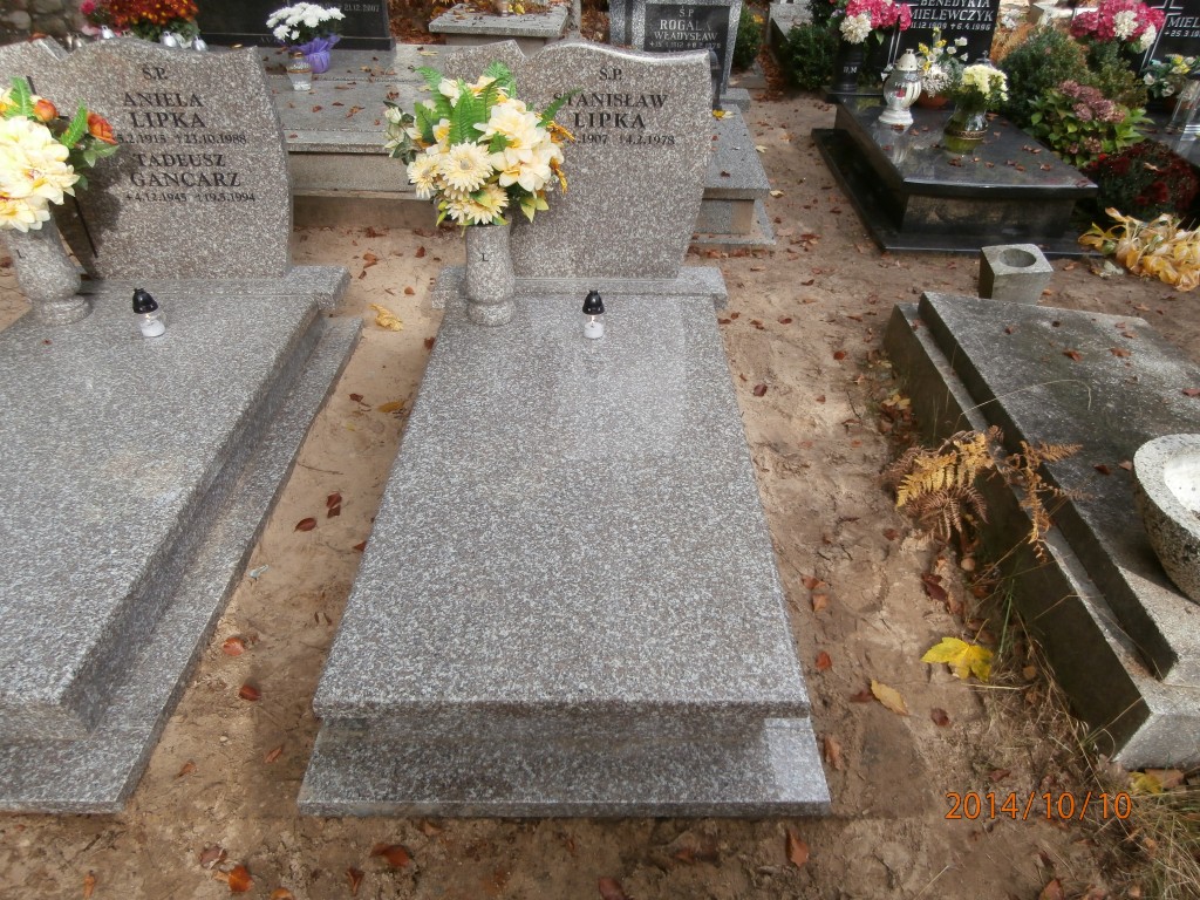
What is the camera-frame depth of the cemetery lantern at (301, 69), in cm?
422.2
